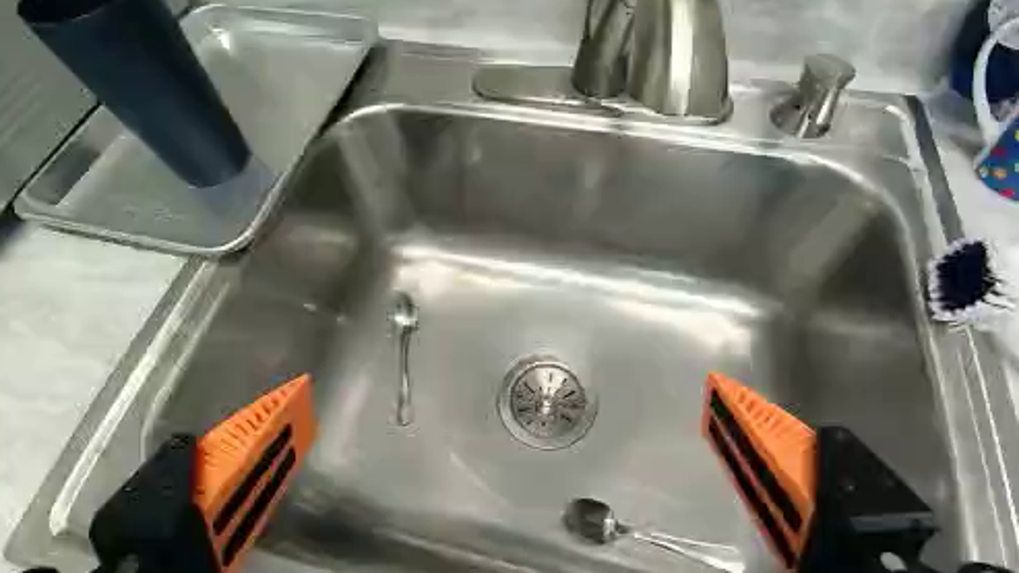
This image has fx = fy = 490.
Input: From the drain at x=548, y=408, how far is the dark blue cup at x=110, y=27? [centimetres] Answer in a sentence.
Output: Measured in 3D, the distance from the drain at x=548, y=408 to the dark blue cup at x=110, y=27 is 50.4 cm.
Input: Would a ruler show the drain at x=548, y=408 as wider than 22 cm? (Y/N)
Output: N
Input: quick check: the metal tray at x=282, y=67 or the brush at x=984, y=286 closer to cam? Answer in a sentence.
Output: Comparing the metal tray at x=282, y=67 and the brush at x=984, y=286, the smaller distance from the camera belongs to the brush.
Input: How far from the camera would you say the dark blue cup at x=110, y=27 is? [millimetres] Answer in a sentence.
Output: The z-distance from the camera to the dark blue cup at x=110, y=27 is 325 mm.
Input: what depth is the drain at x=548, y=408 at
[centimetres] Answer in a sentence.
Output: The camera is separated from the drain at x=548, y=408 by 56.1 cm.
